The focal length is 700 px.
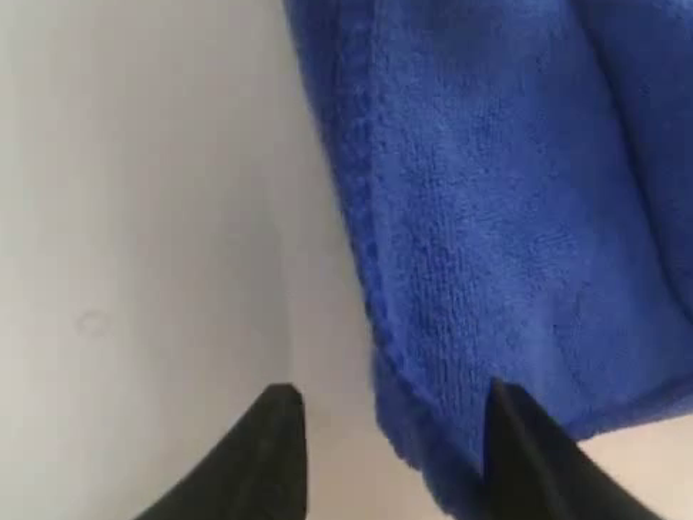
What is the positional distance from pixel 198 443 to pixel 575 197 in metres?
0.090

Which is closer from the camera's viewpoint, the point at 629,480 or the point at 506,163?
the point at 506,163

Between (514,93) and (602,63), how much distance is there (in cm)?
2.2

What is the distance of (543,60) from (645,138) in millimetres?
28

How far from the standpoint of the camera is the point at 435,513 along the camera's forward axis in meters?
0.162

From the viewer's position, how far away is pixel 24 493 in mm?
115

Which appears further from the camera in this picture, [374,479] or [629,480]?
[629,480]

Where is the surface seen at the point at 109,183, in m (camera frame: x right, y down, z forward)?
(-0.040, -0.013, 0.121)

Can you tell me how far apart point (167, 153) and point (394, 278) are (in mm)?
46

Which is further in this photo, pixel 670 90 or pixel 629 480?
pixel 629 480

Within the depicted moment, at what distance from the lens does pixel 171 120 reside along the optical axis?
126 millimetres

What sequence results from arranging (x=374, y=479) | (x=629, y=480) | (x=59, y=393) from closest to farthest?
(x=59, y=393) < (x=374, y=479) < (x=629, y=480)

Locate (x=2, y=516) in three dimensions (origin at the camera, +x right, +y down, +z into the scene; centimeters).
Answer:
(-5.3, 4.0, 11.4)

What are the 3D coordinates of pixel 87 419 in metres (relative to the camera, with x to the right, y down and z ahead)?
(-0.043, 0.026, 0.120)

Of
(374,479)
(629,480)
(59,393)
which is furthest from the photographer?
(629,480)

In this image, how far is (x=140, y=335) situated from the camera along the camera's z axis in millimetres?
124

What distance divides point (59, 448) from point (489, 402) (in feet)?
0.229

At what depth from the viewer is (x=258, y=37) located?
0.134 meters

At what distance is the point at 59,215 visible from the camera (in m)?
0.117

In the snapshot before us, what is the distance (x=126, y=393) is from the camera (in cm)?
12.3

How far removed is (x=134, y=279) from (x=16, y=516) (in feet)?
0.133

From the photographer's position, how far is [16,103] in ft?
0.374

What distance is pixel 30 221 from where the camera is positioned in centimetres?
11.5
